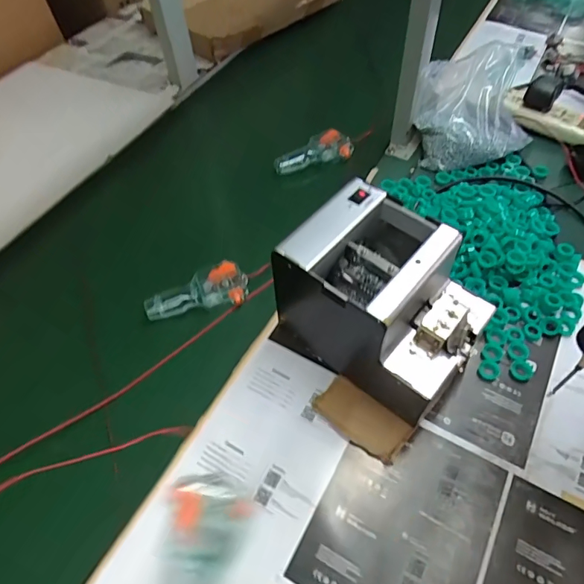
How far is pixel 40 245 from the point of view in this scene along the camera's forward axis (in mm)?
1038

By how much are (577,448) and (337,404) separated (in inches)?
9.46

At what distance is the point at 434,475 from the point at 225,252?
2.654 feet

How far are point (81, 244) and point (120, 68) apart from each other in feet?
1.35

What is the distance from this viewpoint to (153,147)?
36.86 inches

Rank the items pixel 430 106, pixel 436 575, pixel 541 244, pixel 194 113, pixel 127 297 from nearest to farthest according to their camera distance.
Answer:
pixel 436 575 < pixel 541 244 < pixel 430 106 < pixel 194 113 < pixel 127 297

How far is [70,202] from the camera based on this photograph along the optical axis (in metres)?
1.02

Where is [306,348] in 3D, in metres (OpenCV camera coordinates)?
(0.016, 0.064, 0.510)

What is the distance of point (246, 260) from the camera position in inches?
44.70

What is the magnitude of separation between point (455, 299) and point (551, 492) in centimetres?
20.4

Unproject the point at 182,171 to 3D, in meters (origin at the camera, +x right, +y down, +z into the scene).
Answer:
(-0.235, -0.260, 0.976)

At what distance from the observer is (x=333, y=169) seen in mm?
716

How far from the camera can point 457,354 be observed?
0.43 meters

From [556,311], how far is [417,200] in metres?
0.22

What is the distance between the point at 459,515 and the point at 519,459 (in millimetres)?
85

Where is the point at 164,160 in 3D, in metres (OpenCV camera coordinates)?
(-0.269, -0.279, 0.960)

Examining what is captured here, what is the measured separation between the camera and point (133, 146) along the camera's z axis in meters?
0.94

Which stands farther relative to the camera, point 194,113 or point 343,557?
point 194,113

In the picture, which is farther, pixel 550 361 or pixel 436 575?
pixel 550 361

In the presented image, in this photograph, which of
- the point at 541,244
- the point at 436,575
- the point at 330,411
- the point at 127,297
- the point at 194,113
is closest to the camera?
the point at 436,575

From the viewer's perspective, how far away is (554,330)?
522 mm

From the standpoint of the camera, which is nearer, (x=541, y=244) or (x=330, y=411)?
(x=330, y=411)

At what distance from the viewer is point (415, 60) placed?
584 mm
